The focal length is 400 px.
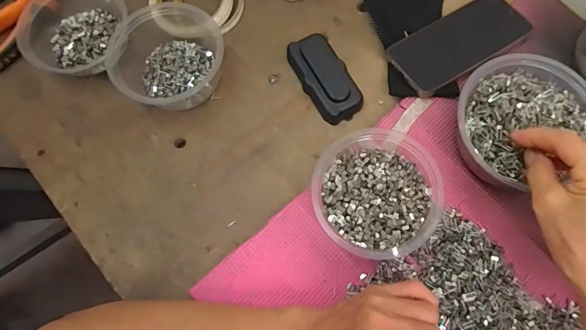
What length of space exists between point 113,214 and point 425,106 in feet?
1.16

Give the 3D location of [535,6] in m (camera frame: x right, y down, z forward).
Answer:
(0.290, -0.189, 0.450)

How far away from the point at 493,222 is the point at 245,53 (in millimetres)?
333

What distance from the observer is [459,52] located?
44.3cm

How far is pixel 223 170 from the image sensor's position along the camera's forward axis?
1.435 feet

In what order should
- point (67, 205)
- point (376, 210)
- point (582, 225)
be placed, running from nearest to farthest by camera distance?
point (582, 225)
point (376, 210)
point (67, 205)

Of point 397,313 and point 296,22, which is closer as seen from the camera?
point 397,313

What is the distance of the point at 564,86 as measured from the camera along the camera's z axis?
1.222ft

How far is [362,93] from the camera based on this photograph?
431 millimetres

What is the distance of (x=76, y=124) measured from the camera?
1.507 ft

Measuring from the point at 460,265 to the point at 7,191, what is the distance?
0.68 m

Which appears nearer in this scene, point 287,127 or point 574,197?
point 574,197

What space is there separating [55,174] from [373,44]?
1.242ft

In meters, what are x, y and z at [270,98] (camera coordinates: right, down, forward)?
(-0.024, -0.077, 0.458)

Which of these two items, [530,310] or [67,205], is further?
[67,205]

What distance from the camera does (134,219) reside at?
0.43 metres

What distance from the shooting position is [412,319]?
291mm

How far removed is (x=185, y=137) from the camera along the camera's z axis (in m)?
0.45

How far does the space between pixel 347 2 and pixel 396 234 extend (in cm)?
30.0

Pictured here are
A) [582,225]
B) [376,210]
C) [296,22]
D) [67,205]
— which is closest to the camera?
[582,225]

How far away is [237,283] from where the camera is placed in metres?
0.39

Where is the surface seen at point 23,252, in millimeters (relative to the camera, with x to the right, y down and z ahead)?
(-622, 202, 979)

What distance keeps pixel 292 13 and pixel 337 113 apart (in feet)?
0.50
